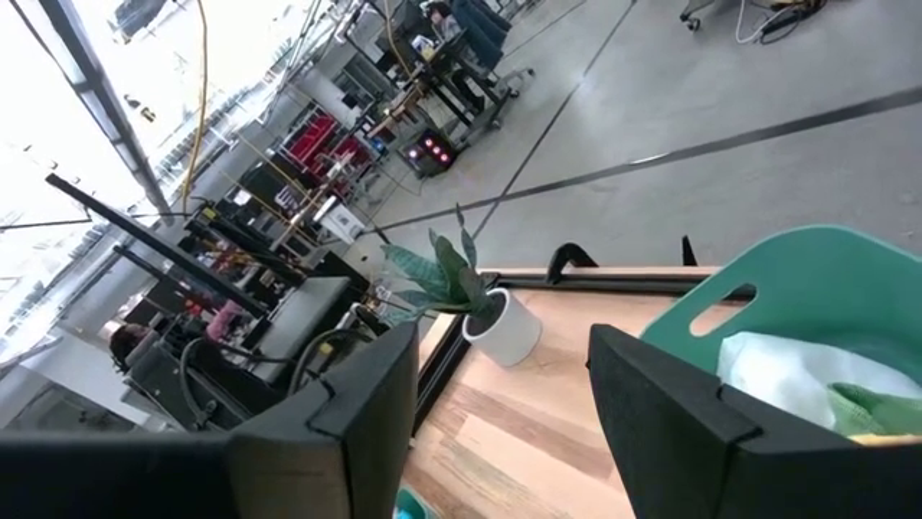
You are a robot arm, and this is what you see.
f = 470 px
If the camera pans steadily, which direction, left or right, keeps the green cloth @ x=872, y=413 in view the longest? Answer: right
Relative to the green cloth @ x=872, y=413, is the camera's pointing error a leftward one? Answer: yes
